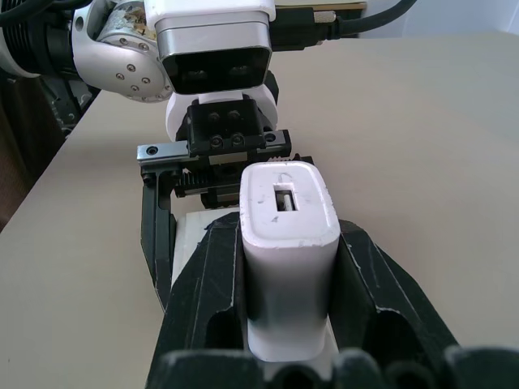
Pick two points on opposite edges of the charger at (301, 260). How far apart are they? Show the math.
Real span ~ 2.0 cm
Edge pixels: (246, 263), (334, 259)
Span in pixels = sqrt((334 - 246)**2 + (263 - 259)**2) = 88 px
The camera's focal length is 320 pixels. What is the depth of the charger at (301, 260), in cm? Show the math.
Depth = focal length * real span / span in pixels = 320 * 2.0 / 88 = 7.3 cm
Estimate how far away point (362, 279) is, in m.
0.06
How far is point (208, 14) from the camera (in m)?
0.10
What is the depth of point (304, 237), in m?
0.07
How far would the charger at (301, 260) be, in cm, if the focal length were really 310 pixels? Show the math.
Depth = focal length * real span / span in pixels = 310 * 2.0 / 88 = 7.0 cm
